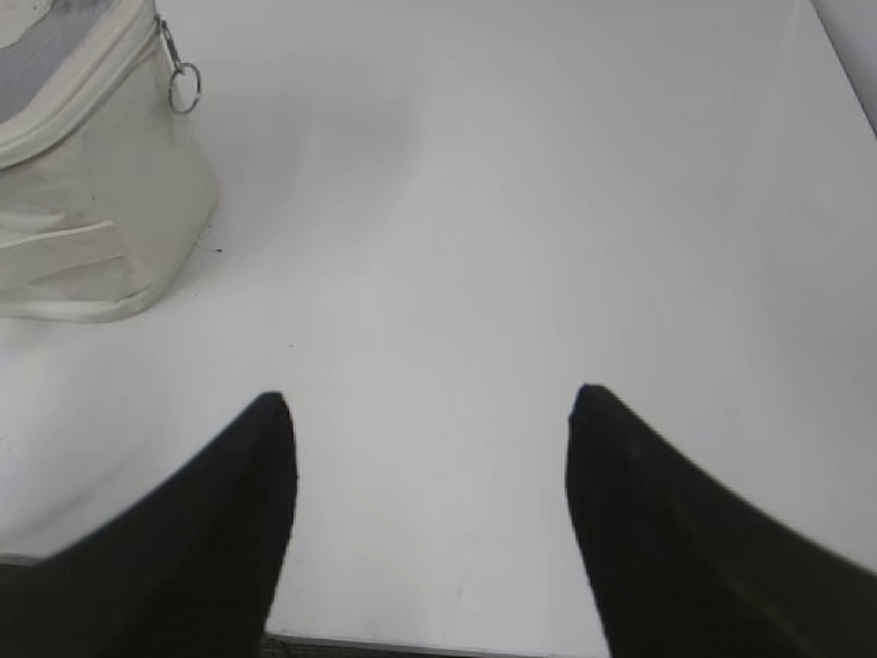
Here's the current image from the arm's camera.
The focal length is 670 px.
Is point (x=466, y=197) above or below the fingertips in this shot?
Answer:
In the shot, point (x=466, y=197) is above the fingertips.
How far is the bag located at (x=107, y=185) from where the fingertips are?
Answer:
29.0 cm in a straight line.
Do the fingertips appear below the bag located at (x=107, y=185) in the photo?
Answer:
Yes.
